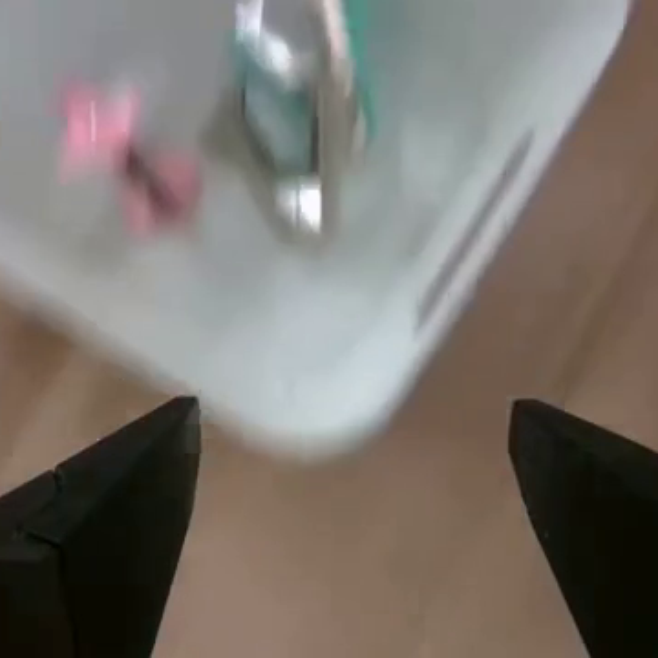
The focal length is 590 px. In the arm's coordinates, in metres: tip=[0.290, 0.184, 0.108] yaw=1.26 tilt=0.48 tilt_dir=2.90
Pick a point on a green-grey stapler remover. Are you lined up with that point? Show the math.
Green-grey stapler remover: pixel (298, 110)
Spot straight below the gripper: (355, 433)
Offset right in the picture: about -0.016 m
Offset up in the picture: about 0.104 m
Picture right, in the arm's axes = (cos(yaw), sin(yaw)) = (cos(1.26), sin(1.26)) = (0.306, 0.952)
Picture up, in the arm's axes = (-sin(yaw), cos(yaw)) = (-0.952, 0.306)
Move = offset right * picture right + offset up * picture up = -0.016 * (0.306, 0.952) + 0.104 * (-0.952, 0.306) = (-0.104, 0.017) m
Goal = tip + move = (0.290, 0.184) + (-0.104, 0.017) = (0.186, 0.201) m
Length of the move = sqrt((-0.104)^2 + 0.017^2) = 0.105 m
Lined up (within 0.02 m)? 0.105 >= 0.02, so no
